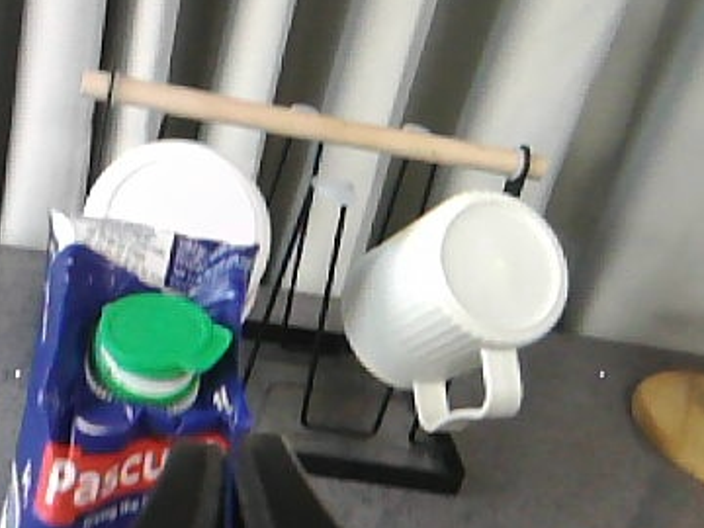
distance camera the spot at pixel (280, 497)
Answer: 10 cm
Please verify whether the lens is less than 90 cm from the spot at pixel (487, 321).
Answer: yep
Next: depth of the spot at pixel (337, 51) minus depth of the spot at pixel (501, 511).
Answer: 10 cm
